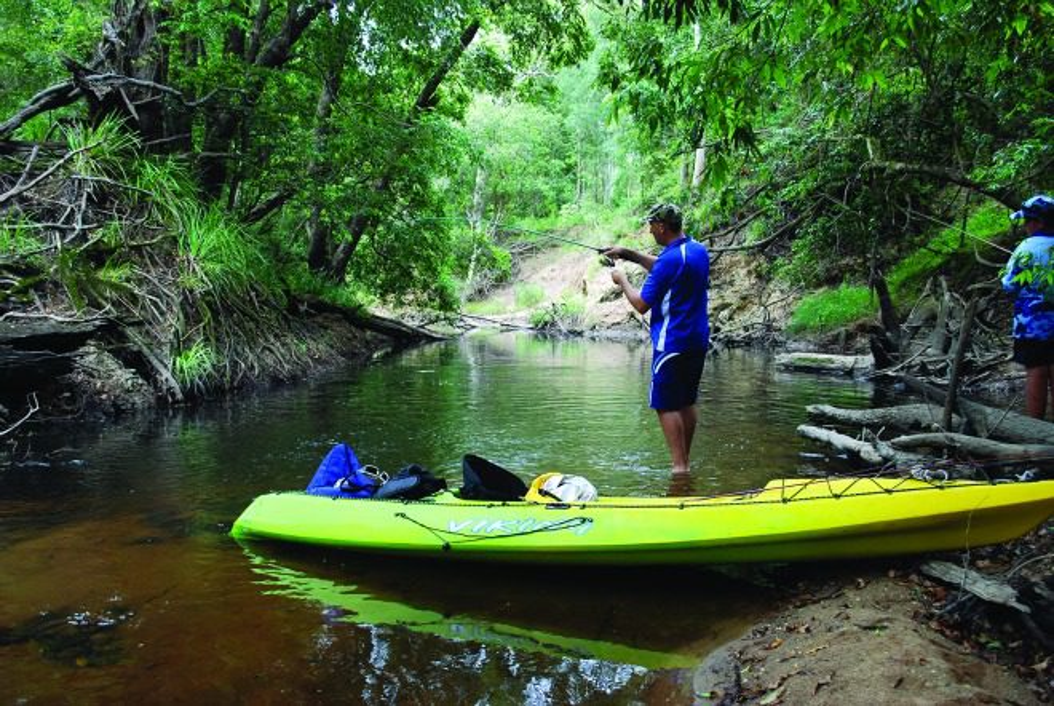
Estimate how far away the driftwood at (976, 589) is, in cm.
234.4
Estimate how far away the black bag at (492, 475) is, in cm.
385.5
